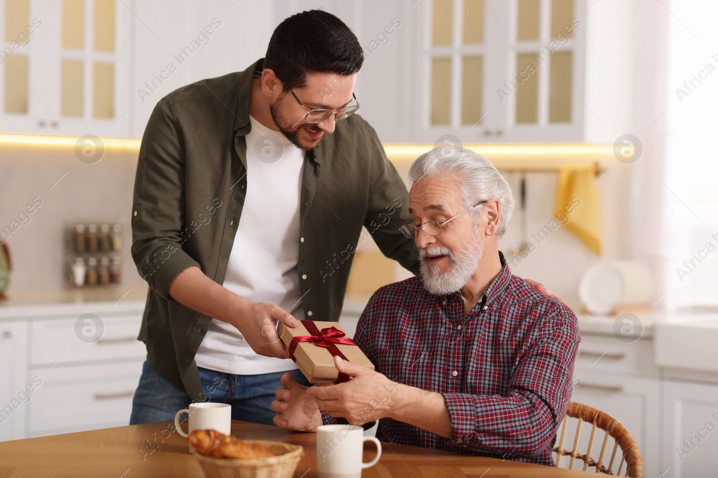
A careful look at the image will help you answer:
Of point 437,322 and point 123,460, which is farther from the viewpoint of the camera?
point 437,322

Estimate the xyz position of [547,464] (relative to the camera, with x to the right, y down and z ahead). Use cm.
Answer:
(40, 48, 150)

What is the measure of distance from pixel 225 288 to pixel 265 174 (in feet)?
1.24

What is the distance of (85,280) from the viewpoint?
376 centimetres

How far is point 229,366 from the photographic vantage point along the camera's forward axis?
173cm

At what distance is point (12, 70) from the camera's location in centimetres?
316

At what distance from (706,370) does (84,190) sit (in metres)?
3.08

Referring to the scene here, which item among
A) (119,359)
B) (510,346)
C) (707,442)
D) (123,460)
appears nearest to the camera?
(123,460)

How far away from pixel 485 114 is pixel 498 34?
37 centimetres

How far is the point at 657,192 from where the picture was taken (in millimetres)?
3260

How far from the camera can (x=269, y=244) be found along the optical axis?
1.82 metres

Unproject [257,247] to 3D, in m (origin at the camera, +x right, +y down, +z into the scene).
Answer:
(-0.26, 0.02, 1.81)

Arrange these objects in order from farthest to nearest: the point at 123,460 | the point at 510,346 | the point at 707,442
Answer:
the point at 707,442 > the point at 510,346 > the point at 123,460

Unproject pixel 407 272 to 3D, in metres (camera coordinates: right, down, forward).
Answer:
(0.26, 0.18, 3.79)

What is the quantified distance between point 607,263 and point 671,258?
1.04ft

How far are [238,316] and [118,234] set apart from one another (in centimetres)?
260

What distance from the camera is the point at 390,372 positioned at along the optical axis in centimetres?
168

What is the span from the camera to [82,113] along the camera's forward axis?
11.0 ft

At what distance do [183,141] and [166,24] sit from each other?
204cm

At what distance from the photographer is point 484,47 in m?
3.36

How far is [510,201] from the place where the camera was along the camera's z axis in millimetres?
1753

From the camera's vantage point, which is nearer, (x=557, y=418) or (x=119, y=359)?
(x=557, y=418)

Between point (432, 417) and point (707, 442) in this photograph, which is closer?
point (432, 417)
